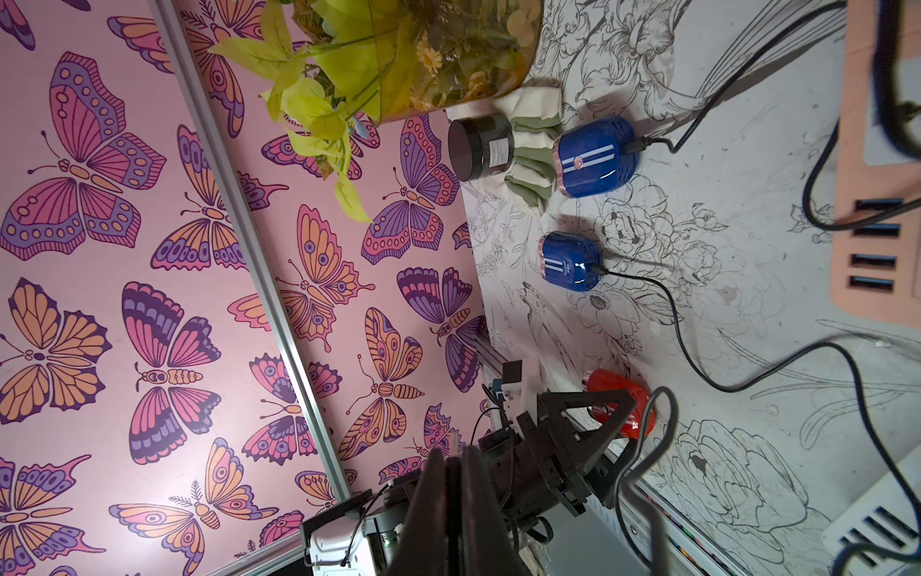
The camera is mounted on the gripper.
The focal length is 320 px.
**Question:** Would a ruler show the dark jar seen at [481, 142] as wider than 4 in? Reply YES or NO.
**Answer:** NO

